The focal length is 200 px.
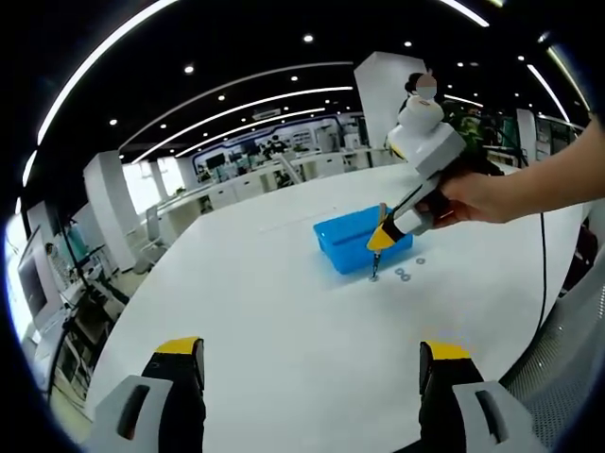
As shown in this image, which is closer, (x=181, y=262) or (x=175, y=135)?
(x=181, y=262)

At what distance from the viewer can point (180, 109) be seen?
250.3 centimetres

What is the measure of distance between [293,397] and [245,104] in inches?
196.02

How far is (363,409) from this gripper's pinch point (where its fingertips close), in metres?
0.11

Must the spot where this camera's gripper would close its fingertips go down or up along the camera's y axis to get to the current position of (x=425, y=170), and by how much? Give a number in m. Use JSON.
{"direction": "up", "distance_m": 0.132}

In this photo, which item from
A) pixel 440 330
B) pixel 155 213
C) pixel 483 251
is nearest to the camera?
pixel 440 330

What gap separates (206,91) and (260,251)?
143.04 inches

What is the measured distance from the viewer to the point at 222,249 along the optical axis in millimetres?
530

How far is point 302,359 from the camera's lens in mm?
205

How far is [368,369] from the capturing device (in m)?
0.18

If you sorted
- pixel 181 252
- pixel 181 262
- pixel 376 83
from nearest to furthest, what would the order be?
pixel 181 262, pixel 181 252, pixel 376 83

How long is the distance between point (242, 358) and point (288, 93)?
4.99m

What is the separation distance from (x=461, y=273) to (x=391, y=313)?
0.473 feet

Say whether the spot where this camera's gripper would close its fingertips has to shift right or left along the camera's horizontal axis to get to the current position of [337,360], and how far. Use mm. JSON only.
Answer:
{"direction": "right", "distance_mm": 24}

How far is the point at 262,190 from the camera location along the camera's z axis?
253.7 centimetres

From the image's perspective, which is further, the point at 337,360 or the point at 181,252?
the point at 181,252

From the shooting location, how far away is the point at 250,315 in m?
0.29

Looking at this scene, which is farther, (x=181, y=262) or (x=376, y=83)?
(x=376, y=83)

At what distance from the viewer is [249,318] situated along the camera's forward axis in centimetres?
28.1

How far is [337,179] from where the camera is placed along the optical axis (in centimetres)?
97.9

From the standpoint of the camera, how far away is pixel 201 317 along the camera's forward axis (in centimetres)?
29.8

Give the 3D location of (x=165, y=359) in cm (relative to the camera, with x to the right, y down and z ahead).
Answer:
(-6.8, 5.3, 6.2)

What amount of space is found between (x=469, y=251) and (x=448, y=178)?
0.21m

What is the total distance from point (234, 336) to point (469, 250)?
42.6 cm

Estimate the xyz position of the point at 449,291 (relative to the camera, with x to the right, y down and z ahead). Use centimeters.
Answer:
(19.6, 6.7, 23.2)

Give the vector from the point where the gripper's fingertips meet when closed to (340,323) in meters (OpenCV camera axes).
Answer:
(0.033, 0.043, 0.126)

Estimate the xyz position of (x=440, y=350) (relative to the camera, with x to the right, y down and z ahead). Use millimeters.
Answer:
(66, 55, 77)
